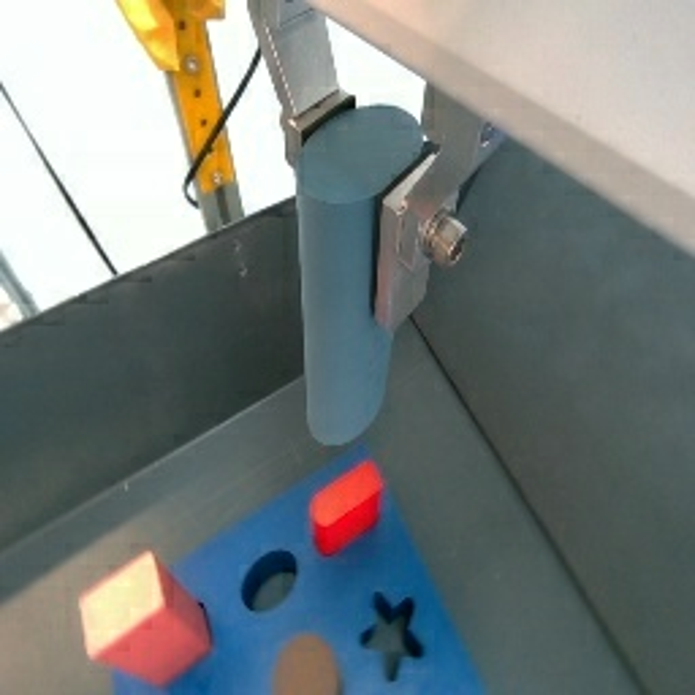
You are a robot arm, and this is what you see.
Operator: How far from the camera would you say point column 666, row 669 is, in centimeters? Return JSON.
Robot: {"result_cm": 32.0}
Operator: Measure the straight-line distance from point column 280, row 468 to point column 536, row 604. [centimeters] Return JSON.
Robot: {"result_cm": 24.7}
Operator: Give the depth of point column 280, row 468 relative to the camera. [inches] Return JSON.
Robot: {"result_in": 16.6}
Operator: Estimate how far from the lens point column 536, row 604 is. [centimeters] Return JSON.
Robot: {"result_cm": 36.3}
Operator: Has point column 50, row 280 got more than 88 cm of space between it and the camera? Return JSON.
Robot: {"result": false}
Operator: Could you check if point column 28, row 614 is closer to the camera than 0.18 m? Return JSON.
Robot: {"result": false}
